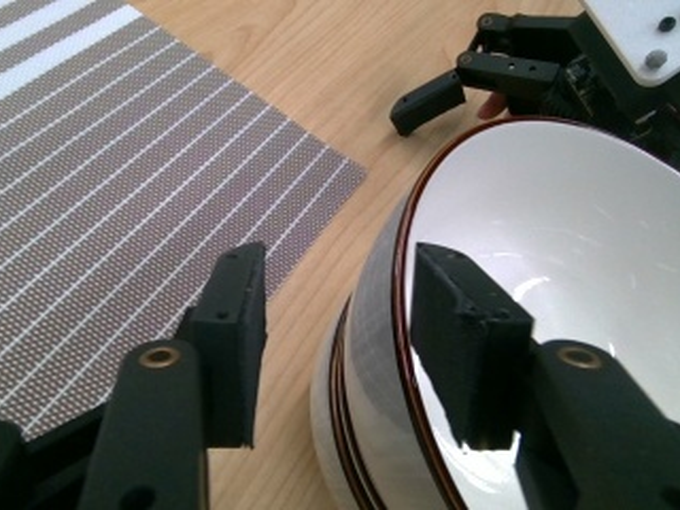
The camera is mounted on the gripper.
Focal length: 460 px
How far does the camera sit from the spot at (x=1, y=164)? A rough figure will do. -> Its depth is about 18 cm.
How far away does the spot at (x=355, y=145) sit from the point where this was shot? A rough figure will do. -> Roughly 26 cm from the viewpoint.
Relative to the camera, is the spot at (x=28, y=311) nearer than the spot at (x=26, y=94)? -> Yes.
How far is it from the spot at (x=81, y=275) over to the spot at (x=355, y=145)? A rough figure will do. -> I get 15 cm.
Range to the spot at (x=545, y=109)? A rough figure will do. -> 23 cm from the camera.
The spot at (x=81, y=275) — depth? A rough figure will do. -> Around 18 cm.
